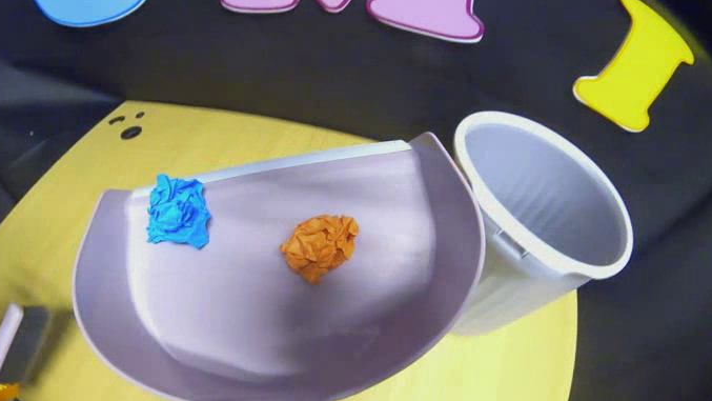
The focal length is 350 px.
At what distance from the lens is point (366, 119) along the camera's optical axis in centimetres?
63.6

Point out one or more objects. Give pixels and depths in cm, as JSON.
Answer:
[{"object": "blue paper wad", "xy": [179, 212], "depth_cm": 16.9}, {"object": "white ribbed bin", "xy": [540, 212], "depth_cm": 43.0}, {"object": "lilac dustpan", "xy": [261, 316], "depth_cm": 14.9}, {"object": "orange paper wad", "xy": [320, 245], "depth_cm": 16.7}, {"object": "black cloth wall", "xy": [324, 84], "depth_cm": 56.9}]

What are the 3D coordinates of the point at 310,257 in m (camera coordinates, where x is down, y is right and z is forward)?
(0.032, -0.022, 0.164)

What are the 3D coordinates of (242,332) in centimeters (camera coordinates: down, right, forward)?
(7.1, -5.2, 14.3)

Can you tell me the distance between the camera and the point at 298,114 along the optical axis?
2.189ft

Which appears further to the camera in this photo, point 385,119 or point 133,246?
point 385,119

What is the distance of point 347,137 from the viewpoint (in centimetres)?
70.2

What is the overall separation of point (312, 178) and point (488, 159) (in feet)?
1.05

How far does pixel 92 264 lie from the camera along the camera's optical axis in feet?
0.43

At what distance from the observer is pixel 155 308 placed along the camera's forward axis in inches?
5.71

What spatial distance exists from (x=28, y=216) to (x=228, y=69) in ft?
1.79

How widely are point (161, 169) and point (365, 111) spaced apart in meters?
0.41

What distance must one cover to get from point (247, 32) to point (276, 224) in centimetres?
45.2

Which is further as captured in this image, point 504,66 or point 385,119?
point 385,119

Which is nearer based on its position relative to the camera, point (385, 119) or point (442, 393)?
point (442, 393)

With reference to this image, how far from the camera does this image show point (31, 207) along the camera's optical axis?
46.6 cm

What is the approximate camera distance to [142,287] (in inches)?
5.94

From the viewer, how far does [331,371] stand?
0.13 m
